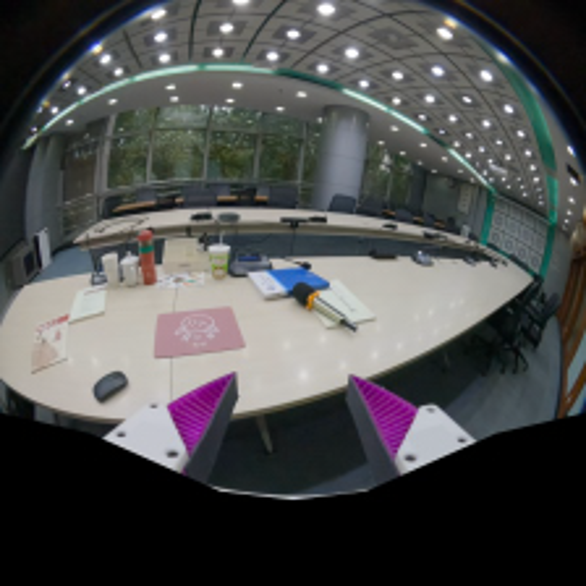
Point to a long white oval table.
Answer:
(393, 328)

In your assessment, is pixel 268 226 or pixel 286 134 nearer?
pixel 268 226

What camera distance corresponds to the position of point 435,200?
25.866 ft

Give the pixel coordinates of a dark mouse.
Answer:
[108, 385]

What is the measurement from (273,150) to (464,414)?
20.682 ft

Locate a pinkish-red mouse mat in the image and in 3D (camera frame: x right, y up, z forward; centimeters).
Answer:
[197, 333], at (-27.8, -12.0, 61.8)

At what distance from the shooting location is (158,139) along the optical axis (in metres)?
3.651

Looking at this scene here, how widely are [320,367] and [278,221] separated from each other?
6.035 ft

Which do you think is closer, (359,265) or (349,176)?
(359,265)

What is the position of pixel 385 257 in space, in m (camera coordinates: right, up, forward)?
(0.645, 0.242, 1.499)

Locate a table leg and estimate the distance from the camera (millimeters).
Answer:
(262, 435), 972 millimeters

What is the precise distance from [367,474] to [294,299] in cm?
104.3

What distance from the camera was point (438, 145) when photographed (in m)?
4.213

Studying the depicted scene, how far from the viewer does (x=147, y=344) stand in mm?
539

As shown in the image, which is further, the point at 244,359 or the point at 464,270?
the point at 464,270

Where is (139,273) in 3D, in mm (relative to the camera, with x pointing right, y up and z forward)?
(-716, 88, 891)

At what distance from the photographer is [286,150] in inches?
204.58

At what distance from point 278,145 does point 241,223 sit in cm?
438.6

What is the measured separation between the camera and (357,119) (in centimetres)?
339.9

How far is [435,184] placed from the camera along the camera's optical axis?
7646 mm

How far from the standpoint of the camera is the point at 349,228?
7.969 ft
